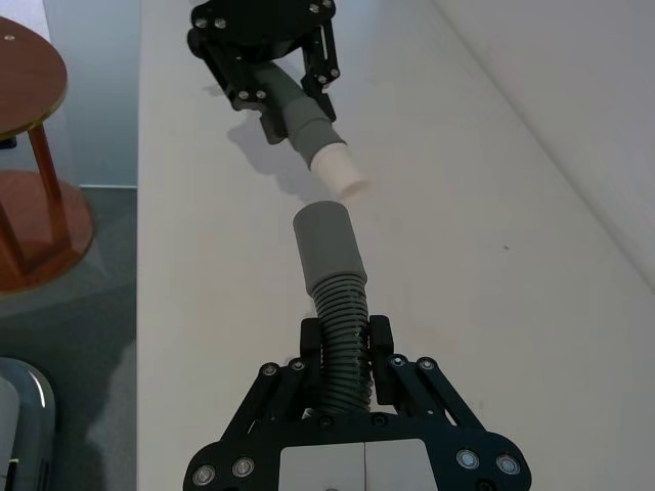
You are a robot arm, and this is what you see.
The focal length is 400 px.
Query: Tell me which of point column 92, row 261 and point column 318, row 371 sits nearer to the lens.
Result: point column 318, row 371
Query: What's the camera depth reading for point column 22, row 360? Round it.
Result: 82 centimeters
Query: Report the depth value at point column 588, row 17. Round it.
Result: 48 centimeters
